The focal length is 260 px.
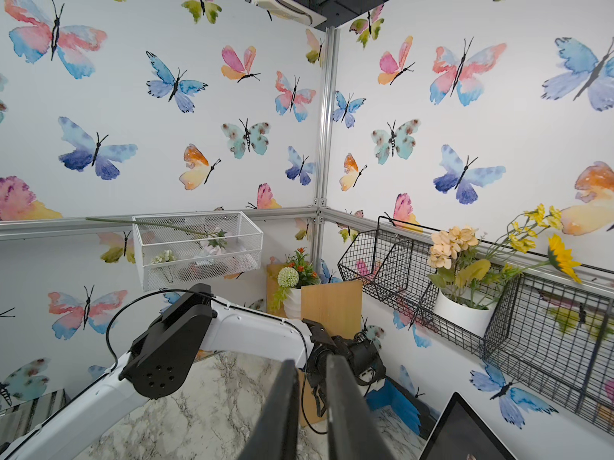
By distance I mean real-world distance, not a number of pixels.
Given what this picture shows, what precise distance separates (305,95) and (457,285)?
68.6 cm

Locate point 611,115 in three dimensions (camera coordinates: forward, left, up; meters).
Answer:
(0.398, -0.473, 0.166)

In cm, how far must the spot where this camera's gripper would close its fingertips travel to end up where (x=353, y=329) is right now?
55.7

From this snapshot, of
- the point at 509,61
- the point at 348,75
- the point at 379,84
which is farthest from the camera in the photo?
the point at 348,75

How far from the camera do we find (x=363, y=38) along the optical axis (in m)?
0.76

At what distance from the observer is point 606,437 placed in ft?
1.36

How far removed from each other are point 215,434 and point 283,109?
81.6 centimetres

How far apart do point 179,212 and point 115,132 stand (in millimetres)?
214

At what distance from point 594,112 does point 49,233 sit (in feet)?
3.32

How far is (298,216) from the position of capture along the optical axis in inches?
35.18

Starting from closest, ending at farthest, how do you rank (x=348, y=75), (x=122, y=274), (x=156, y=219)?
(x=156, y=219)
(x=122, y=274)
(x=348, y=75)

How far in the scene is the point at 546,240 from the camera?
17.97 inches

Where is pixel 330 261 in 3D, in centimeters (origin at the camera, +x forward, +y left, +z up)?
(94.3, -8.6, -10.7)

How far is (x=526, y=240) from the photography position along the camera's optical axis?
0.42 meters

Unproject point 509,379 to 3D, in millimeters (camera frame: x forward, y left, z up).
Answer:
(516, -406, -279)

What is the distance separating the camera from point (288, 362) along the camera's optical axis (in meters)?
0.10

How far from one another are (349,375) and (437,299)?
492 mm

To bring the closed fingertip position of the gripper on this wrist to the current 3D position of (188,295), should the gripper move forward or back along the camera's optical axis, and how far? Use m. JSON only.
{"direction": "forward", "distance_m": 0.281}

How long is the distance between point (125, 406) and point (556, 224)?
0.65 metres

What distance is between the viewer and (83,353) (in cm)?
63.2

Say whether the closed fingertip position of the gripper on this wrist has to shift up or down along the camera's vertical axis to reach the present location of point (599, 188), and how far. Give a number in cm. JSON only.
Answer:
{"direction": "up", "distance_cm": 11.2}

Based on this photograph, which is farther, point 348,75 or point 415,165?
point 348,75

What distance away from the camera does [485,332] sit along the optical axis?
1.469ft

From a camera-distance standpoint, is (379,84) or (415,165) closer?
(415,165)

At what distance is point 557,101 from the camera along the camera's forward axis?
44.6 centimetres

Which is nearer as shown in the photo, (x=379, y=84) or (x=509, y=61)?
(x=509, y=61)

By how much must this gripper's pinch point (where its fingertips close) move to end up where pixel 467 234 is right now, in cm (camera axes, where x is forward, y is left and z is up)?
(34.6, -27.5, 4.3)
